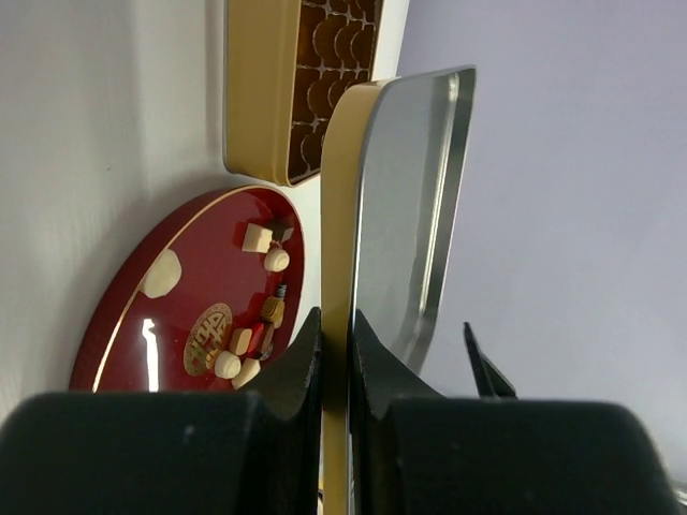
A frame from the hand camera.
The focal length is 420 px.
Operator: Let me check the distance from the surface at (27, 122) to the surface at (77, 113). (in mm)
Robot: 26 mm.
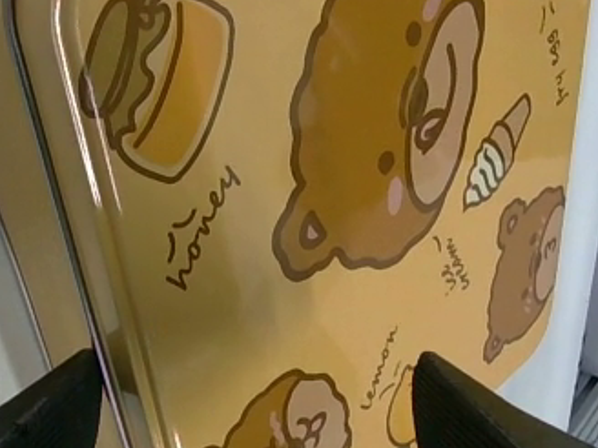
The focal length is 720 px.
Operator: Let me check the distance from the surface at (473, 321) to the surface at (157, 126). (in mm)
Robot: 144 mm.
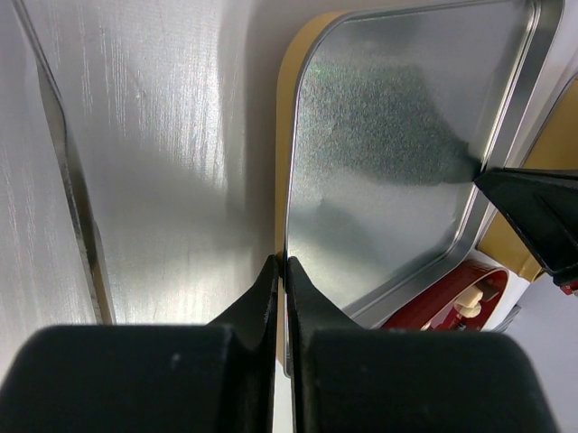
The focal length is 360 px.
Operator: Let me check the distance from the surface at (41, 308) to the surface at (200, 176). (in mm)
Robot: 65 mm.
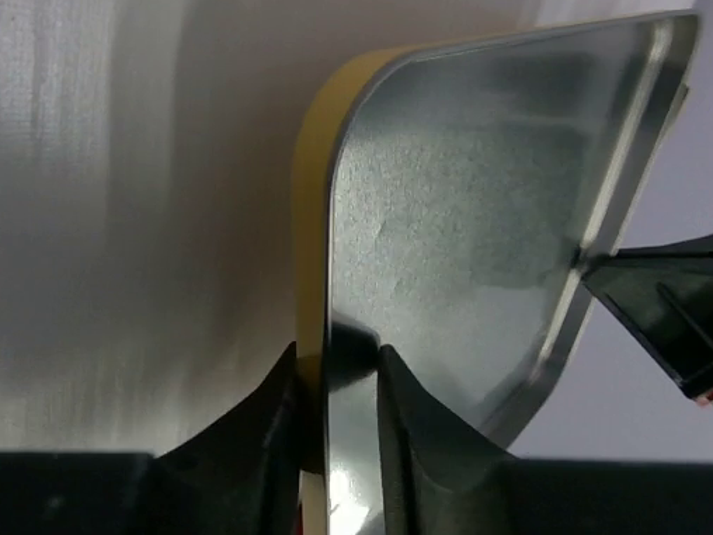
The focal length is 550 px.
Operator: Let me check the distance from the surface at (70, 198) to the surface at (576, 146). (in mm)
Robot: 195 mm.
